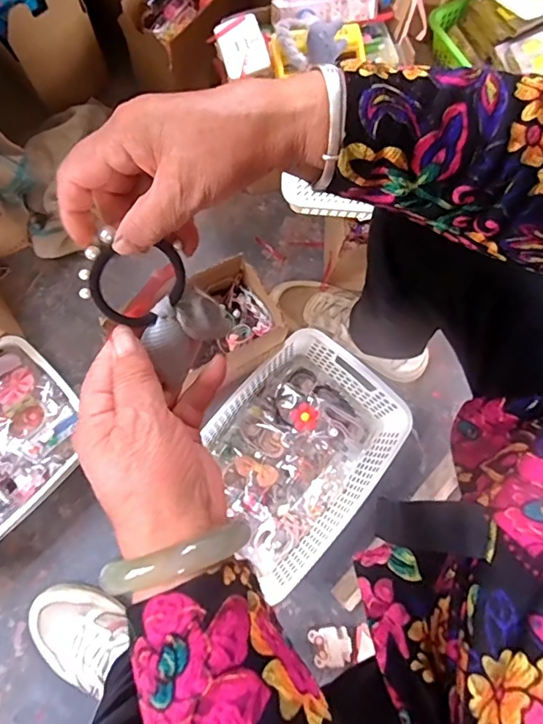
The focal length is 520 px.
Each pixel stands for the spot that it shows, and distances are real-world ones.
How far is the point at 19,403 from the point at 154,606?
49.3cm

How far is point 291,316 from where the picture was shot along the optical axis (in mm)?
754

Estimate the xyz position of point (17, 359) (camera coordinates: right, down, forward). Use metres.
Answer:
(-0.337, -0.006, 0.675)

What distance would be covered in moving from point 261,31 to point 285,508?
630 millimetres

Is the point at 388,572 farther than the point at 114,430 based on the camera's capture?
Yes

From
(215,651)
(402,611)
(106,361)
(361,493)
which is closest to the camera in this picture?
(215,651)

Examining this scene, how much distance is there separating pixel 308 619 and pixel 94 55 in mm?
908

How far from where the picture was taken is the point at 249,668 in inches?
9.50

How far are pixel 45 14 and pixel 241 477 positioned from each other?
27.72 inches

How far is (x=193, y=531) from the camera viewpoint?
25.3 centimetres

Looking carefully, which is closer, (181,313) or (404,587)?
(181,313)

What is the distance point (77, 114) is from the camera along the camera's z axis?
76.1cm

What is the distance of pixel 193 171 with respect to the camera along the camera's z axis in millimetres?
233

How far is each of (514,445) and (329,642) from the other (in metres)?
0.453

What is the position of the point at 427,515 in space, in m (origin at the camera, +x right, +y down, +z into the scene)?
(0.099, 0.096, 0.357)

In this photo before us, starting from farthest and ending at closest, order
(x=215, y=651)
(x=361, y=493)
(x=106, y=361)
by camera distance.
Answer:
(x=361, y=493) > (x=106, y=361) > (x=215, y=651)

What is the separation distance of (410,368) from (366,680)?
1.374ft

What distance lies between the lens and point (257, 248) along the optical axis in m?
0.819

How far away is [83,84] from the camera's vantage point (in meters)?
0.823

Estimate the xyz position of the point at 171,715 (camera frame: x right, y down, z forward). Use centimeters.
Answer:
(-4.2, 14.3, 23.4)

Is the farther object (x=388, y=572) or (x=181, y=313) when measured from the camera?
(x=388, y=572)

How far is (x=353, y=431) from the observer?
2.433 feet

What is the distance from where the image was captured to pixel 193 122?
227mm
